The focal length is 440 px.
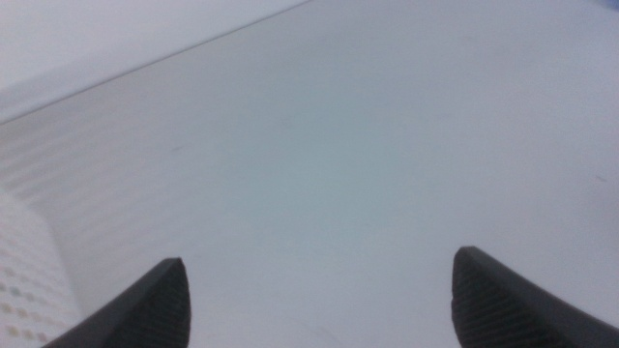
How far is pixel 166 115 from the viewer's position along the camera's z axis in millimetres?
455

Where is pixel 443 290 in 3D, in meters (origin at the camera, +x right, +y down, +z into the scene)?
(0.112, 0.097, 0.365)

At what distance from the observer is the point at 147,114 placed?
0.456 metres

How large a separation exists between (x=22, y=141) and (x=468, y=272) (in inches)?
18.74

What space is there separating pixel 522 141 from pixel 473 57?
0.358ft

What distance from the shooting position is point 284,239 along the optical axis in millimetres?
390

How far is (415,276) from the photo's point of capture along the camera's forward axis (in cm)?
37.1

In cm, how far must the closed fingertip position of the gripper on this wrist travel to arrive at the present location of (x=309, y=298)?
25.8

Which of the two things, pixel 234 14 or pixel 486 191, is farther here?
pixel 234 14

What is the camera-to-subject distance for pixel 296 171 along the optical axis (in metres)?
0.420

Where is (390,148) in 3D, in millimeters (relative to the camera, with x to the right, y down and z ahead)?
(79, -25, 427)

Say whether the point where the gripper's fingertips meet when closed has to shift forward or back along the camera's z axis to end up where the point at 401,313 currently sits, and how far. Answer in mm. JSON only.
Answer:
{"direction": "forward", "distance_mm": 239}

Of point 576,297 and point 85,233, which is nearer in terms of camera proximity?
point 576,297

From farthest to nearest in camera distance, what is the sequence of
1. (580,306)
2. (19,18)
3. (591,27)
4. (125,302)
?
(591,27), (19,18), (580,306), (125,302)

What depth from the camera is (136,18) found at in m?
0.441

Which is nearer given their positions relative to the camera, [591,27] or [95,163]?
[95,163]

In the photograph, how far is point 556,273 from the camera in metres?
0.368

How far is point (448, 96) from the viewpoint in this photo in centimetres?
45.1

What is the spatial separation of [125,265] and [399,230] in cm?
24.4

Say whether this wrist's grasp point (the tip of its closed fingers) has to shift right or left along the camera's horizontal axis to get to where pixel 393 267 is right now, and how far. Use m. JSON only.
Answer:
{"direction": "right", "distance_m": 0.068}

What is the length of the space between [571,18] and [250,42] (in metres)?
0.357

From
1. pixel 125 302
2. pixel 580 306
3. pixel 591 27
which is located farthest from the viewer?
pixel 591 27

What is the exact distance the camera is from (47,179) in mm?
427

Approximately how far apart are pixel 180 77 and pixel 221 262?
21.3 cm

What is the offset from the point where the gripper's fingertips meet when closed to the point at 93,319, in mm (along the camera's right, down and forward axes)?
(-46, -3, -33)

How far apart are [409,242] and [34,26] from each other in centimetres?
39.0

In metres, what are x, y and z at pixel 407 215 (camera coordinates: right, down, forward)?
(0.089, 0.037, 0.396)
